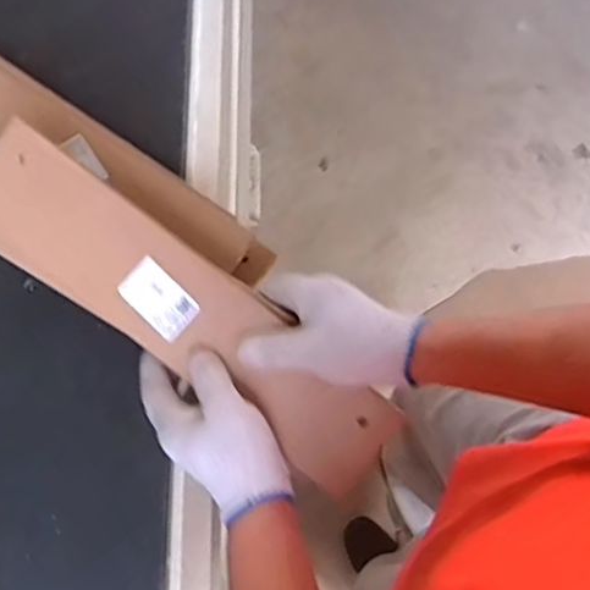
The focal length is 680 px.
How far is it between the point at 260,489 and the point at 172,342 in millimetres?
145

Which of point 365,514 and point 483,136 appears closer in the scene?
point 365,514

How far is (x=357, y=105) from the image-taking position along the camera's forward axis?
1.825 metres

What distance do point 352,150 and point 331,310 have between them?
1.307m

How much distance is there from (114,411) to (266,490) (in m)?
0.242

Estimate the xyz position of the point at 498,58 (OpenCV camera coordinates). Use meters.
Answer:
(0.548, -0.637, 1.850)

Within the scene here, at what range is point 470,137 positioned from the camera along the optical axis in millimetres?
1743

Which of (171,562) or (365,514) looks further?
(365,514)

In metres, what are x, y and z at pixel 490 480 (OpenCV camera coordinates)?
(0.175, 0.166, 0.616)

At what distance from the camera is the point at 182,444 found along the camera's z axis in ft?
1.703

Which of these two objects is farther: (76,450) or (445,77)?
(445,77)

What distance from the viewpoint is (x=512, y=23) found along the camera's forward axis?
1840 millimetres

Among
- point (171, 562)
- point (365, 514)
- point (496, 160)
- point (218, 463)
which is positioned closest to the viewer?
point (218, 463)

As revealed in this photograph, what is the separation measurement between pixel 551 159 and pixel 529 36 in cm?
36.6

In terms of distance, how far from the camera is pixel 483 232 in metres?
1.677

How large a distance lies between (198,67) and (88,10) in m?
0.160

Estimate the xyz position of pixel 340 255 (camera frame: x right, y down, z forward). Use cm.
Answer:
(10.9, -9.5, 165.9)

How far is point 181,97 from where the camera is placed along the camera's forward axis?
2.698 ft

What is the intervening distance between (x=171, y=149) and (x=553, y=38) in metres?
1.427

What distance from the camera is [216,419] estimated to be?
0.513 metres

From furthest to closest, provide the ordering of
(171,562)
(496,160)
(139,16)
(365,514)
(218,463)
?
(496,160) > (365,514) > (139,16) > (171,562) > (218,463)

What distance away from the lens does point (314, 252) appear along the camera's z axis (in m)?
1.649

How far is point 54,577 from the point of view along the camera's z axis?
64.2 cm
